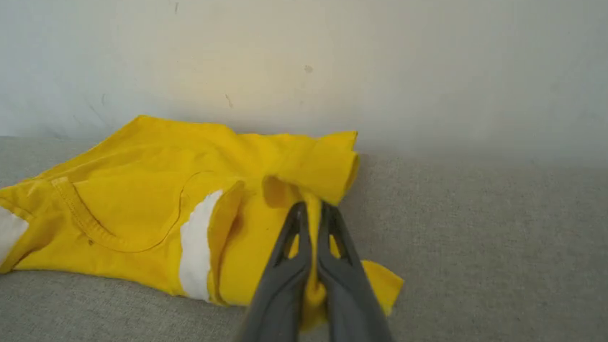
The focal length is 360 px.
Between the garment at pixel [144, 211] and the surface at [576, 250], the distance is thirty-two centimetres.
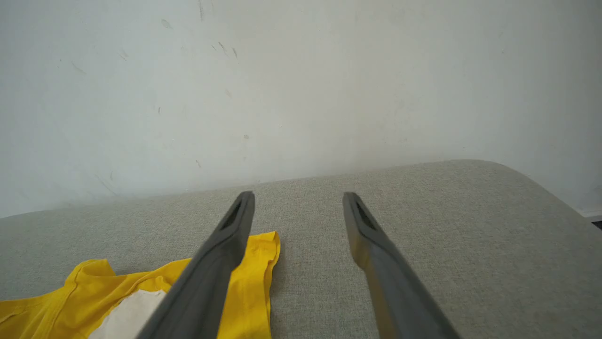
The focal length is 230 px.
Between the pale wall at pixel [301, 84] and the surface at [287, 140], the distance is eleven centimetres.
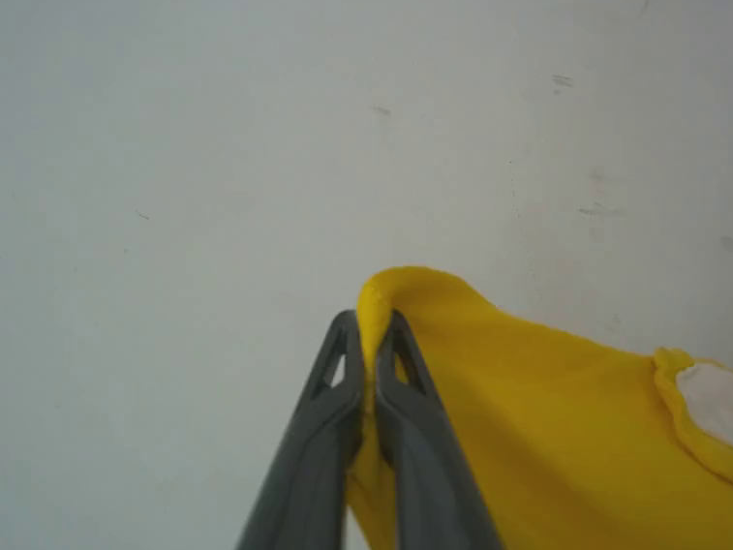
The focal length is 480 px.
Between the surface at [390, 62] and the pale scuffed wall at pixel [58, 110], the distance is twenty-seven centimetres.
